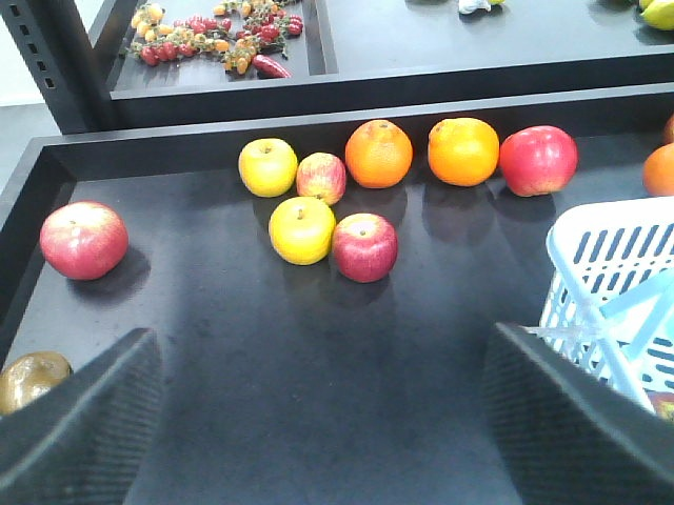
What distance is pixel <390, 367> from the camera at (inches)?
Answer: 21.1
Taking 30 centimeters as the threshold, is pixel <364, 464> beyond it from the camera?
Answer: yes
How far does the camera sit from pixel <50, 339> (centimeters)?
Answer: 57.8
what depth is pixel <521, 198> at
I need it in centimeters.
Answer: 70.3
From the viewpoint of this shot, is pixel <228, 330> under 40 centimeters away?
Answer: no
